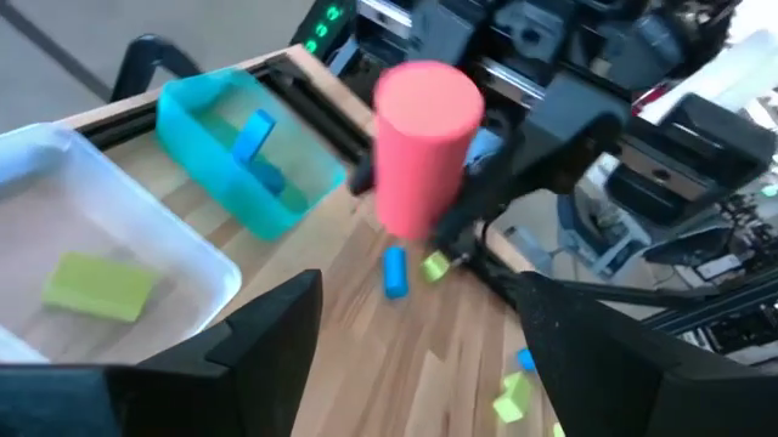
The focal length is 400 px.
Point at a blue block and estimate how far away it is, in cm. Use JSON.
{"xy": [395, 267], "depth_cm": 51.7}
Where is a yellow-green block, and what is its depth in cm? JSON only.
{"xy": [101, 287], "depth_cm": 28.3}
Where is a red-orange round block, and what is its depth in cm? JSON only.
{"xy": [428, 101], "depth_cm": 12.3}
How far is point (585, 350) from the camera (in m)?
0.078
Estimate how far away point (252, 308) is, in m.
0.079
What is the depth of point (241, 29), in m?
2.143
